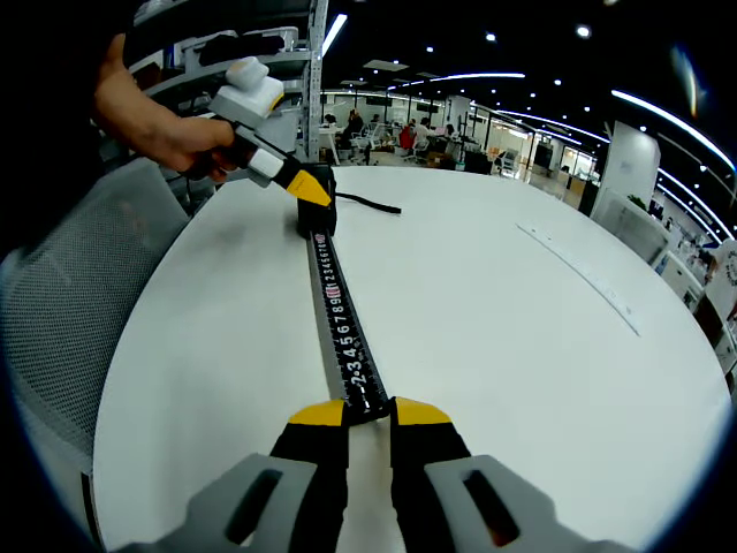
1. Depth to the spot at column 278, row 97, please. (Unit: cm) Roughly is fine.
Its depth is about 20 centimeters.
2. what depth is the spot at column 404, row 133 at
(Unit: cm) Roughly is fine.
It's about 461 centimeters away.
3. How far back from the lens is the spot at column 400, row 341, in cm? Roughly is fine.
Roughly 17 centimeters.
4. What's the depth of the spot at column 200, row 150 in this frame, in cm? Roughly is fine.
About 17 centimeters from the camera.
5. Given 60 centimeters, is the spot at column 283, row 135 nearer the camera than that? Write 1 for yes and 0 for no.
0
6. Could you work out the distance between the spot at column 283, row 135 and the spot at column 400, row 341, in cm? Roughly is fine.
Roughly 131 centimeters in a straight line.
